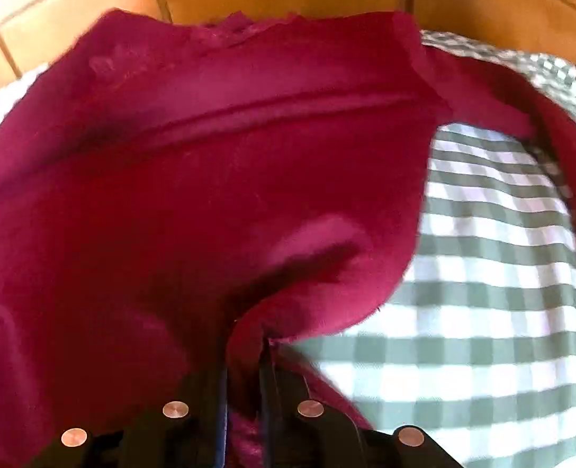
Checking: how far is pixel (159, 153) from my camera right now? Use cm. -> 18.7
Pixel (378, 104) vs pixel (465, 343): how much deeper into the scene is the first? Use cm. -> 6.8
How far do you reckon pixel (465, 343) is from pixel (159, 153)? Use cm. -> 20.5
Distance of pixel (258, 106) from the lens? Use cm. -> 20.5
